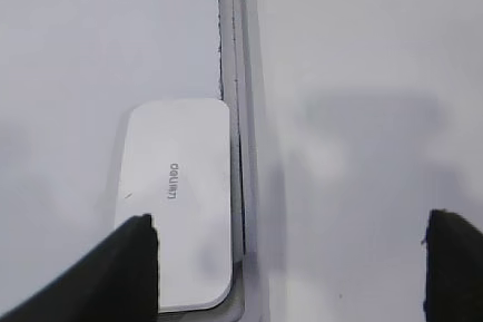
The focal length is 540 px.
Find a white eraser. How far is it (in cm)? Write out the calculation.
Pixel: (174, 181)
Endpoints: (116, 206), (229, 204)
Size in the image = √((229 - 116)² + (206 - 204)²) = 113 px
Real size ≈ 6.0 cm
Depth = focal length · real size / size in the image = 540 · 6.0 / 113 = 28.7 cm
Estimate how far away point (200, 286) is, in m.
0.272
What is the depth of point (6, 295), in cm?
29.7
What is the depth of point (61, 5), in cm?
44.4
